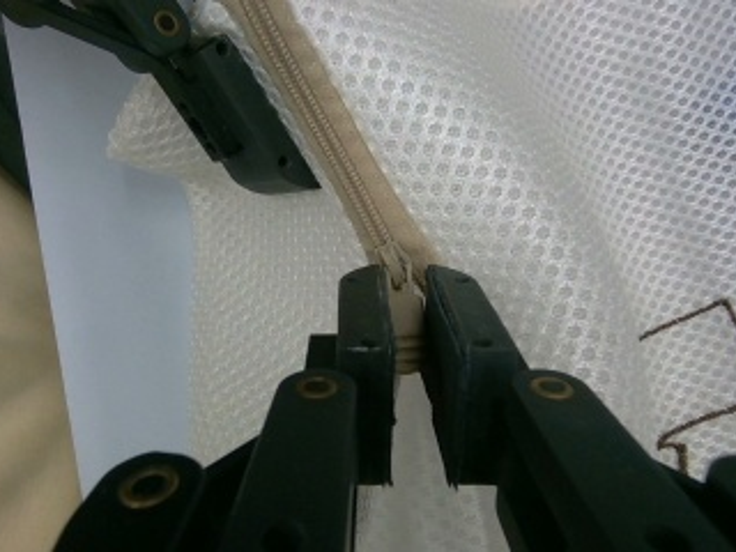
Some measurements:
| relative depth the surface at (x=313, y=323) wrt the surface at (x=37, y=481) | -5.1 cm |
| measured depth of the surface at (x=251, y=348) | 15.8 cm |
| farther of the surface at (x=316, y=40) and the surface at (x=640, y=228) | The surface at (x=640, y=228) |
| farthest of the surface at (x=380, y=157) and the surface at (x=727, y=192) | The surface at (x=727, y=192) |
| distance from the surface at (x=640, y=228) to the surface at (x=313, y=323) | 11.4 cm |
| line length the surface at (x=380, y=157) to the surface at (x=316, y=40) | 2.6 cm |
